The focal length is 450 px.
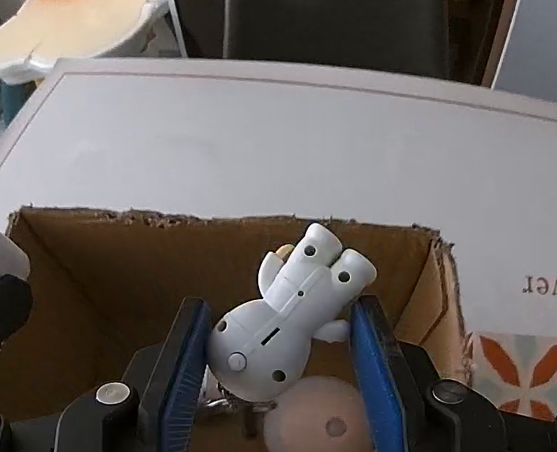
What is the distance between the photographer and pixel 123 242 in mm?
236

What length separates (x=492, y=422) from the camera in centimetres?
6.7

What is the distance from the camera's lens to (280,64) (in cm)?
51.2

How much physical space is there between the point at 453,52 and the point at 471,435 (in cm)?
123.4

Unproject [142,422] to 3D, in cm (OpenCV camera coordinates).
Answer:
(-2.4, 3.6, 7.2)

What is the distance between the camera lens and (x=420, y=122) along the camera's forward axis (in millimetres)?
449

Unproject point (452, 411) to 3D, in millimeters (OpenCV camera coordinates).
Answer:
(31, 34, 72)

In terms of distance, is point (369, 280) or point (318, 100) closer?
point (369, 280)

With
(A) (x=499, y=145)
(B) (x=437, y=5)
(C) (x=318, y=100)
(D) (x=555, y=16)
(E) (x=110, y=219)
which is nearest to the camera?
(E) (x=110, y=219)

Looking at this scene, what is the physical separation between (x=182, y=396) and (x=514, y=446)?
66 mm

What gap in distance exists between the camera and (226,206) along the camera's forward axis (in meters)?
0.405

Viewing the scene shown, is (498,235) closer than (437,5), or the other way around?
(498,235)

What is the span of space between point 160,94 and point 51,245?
303 millimetres

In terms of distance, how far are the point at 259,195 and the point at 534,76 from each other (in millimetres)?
836

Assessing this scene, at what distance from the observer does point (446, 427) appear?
0.071 m

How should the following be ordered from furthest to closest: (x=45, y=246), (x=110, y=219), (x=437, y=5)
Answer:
(x=437, y=5), (x=45, y=246), (x=110, y=219)

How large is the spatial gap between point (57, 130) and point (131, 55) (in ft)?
2.190

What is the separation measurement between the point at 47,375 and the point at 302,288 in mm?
222

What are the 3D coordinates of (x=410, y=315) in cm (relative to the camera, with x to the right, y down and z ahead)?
(7.9, 5.4, 25.5)

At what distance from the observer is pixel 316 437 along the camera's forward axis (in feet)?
0.812

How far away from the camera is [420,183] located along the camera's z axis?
40.6cm

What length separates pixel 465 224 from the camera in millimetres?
378

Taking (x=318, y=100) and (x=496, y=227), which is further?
(x=318, y=100)
